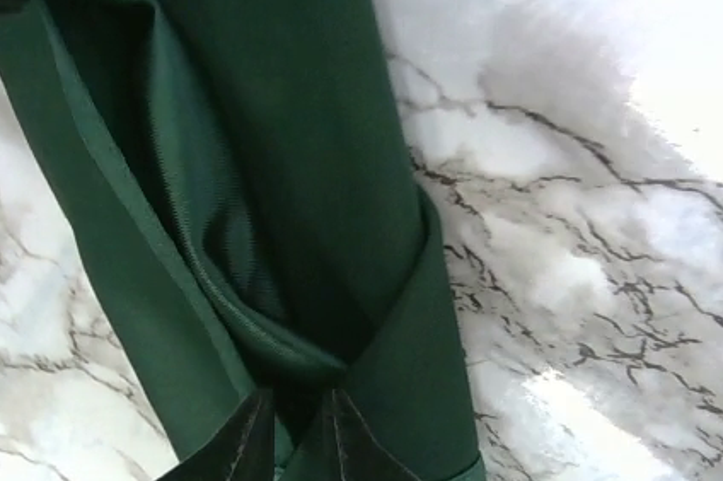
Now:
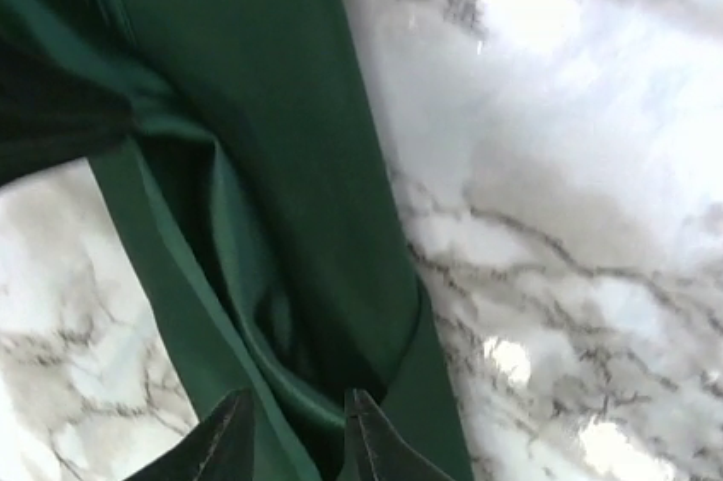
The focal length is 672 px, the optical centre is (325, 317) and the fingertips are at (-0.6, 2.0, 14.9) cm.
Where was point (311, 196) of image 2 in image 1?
[282, 83]
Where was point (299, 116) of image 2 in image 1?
out of view
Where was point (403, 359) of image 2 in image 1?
[399, 296]
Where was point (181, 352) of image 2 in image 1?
[115, 292]
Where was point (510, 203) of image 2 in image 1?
[539, 95]
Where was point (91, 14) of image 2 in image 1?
out of view
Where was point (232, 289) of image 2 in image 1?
[178, 208]
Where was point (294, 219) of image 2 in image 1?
[259, 113]
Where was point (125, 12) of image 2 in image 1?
out of view
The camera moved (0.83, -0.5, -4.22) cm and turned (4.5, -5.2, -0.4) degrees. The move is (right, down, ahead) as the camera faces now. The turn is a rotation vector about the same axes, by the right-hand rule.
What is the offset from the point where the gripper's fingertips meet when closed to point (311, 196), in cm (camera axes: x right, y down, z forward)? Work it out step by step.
In image 1: (282, 83)
Lens distortion: small
Without the rotation = (282, 83) rotated by (-4.5, 5.2, 0.4) degrees = (345, 141)
Disparity in y = 141 - 196 = -55 px
Pixels from centre = 141 - 317 = -176 px
Depth = (focal length * move down - pixels from centre * move ahead) / disparity = (672 * (-0.5) - (-176) * (-4.22)) / (-55) = (-336 - 742.72) / (-55) = -1078.72 / (-55) = 19.6 cm
Right of the camera = (x - centre x) * depth / focal length = (311 - 325) * 19.6 / 672 = -0.4 cm
Down from the camera = (y - centre y) * depth / focal length = (196 - 317) * 19.6 / 672 = -3.5 cm
From the fingertips = (right, down, depth) - fingertips = (-0.4, -3.5, 19.6) - (-0.6, 2.0, 14.9) = (0.2, -5.5, 4.7) cm
Between the fingers? no
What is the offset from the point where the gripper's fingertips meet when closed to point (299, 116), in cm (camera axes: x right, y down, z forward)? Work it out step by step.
In image 1: out of view, so can't triangulate
Estimated depth: about 19.1 cm
Right of the camera = (x - centre x) * depth / focal length = (299 - 325) * 19.1 / 672 = -0.7 cm
Down from the camera = (y - centre y) * depth / focal length = (116 - 317) * 19.1 / 672 = -5.7 cm
From the fingertips = (right, down, depth) - fingertips = (-0.7, -5.7, 19.1) - (-0.6, 2.0, 14.9) = (-0.1, -7.7, 4.2) cm
Between the fingers? no
